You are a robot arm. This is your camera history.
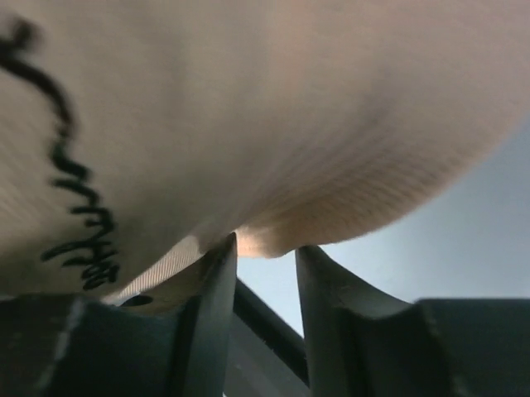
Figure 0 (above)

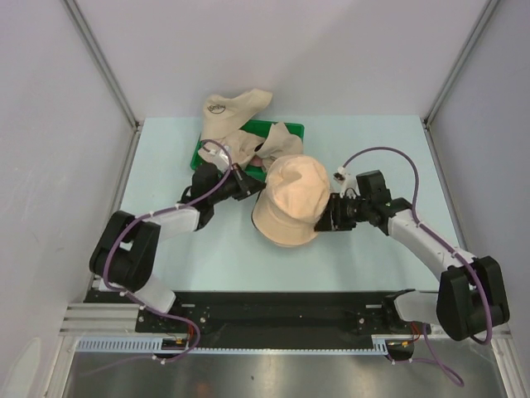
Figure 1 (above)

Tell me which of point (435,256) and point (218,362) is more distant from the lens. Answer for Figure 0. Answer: Point (435,256) is further.
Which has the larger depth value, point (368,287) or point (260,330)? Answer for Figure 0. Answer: Farther: point (260,330)
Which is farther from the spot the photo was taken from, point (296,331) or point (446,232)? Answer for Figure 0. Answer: Point (296,331) is more distant.
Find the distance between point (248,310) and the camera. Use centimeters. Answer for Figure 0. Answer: Around 33.7 centimetres.
